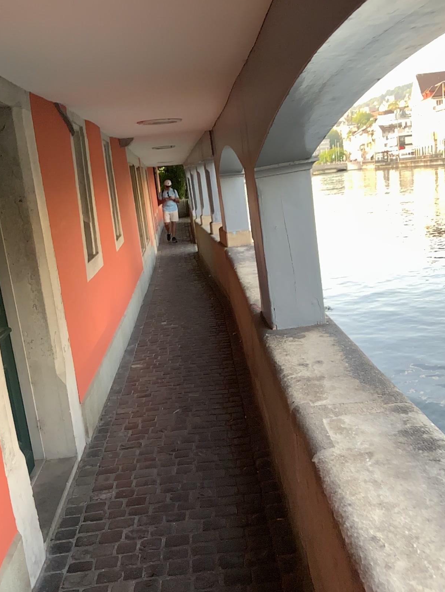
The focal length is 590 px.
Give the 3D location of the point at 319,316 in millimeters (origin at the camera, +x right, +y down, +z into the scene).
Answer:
(524, 108, 3160)

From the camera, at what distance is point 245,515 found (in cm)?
257

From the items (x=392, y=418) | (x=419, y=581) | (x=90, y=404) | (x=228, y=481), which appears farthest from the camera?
(x=90, y=404)

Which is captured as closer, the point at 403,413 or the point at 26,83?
the point at 403,413

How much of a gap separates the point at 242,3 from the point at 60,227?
200 cm

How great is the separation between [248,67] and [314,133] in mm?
416

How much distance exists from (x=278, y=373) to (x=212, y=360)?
92.7 inches

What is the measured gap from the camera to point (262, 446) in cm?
324

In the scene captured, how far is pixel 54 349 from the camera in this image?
3.20 metres

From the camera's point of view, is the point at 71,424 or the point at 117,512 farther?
the point at 71,424

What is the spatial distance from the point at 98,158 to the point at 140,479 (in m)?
2.79

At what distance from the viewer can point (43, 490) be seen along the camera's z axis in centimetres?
293

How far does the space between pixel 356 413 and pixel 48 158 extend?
231 centimetres

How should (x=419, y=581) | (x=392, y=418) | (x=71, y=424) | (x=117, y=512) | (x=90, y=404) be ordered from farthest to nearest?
(x=90, y=404) > (x=71, y=424) > (x=117, y=512) > (x=392, y=418) > (x=419, y=581)

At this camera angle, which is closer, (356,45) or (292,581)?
(356,45)

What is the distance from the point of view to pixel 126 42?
215cm

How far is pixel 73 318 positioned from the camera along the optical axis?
3516 mm

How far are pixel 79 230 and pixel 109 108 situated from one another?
0.88m

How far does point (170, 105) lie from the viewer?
397 centimetres

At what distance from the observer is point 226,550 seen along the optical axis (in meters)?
2.33

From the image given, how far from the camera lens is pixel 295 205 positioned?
304cm

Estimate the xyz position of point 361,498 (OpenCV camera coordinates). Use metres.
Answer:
(0.35, 0.52, 1.48)

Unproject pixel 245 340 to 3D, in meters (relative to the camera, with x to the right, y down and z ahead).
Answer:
(0.17, 0.34, 4.41)
